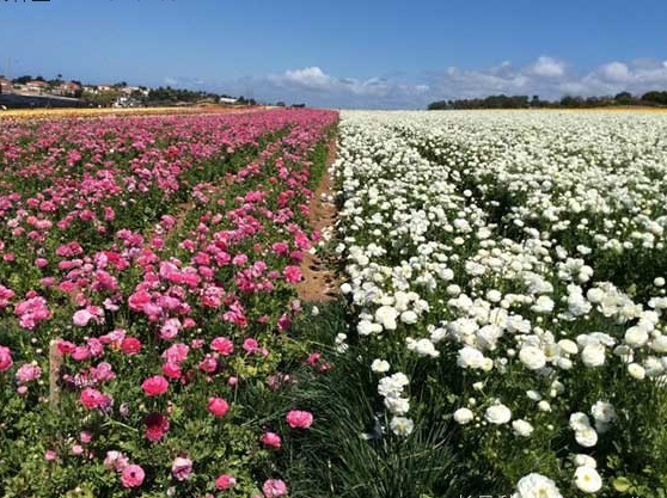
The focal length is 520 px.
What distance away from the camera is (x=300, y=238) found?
234 inches

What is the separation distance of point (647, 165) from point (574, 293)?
10.4 meters

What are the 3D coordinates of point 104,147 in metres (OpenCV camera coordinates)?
(-5.62, -2.50, 12.70)

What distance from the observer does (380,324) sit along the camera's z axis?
384 centimetres

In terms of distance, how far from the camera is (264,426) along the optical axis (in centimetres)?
365

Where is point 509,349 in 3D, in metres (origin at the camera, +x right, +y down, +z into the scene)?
(1.16, 0.66, 3.44)

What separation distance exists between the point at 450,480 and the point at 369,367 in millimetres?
1038

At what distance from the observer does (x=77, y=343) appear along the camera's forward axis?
13.4 ft

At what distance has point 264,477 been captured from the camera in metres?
3.40

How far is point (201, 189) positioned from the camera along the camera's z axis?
8768mm

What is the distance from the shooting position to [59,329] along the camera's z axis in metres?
4.04

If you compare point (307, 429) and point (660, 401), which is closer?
point (660, 401)

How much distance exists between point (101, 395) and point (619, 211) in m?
7.90

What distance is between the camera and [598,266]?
21.9 ft

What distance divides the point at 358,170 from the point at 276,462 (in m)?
10.2

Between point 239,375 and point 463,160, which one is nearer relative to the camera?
point 239,375

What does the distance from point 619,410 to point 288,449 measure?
2036 mm

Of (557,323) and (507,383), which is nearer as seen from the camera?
(507,383)

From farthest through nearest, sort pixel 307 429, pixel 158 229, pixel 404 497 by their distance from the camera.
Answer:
1. pixel 158 229
2. pixel 307 429
3. pixel 404 497

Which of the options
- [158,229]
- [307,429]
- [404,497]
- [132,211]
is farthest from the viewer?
[132,211]

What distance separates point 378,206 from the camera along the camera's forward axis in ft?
29.0

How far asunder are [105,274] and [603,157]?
14.4 metres

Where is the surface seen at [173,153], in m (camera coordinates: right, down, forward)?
(-3.62, -2.17, 11.74)
